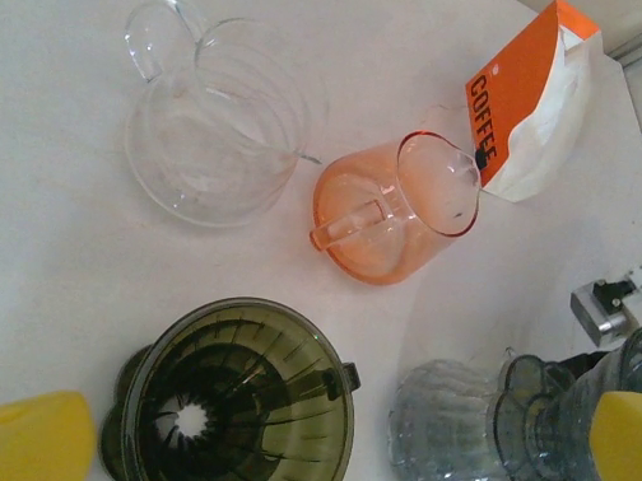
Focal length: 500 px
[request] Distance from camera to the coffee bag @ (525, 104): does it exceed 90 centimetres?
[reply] No.
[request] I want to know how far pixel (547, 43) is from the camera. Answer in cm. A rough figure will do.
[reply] 43 centimetres.
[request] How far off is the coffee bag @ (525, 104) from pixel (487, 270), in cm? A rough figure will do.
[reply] 15 centimetres.
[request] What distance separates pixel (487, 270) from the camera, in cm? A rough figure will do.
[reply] 46 centimetres.
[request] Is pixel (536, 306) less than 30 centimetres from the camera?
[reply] No.
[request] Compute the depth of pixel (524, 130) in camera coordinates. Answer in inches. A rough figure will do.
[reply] 18 inches.
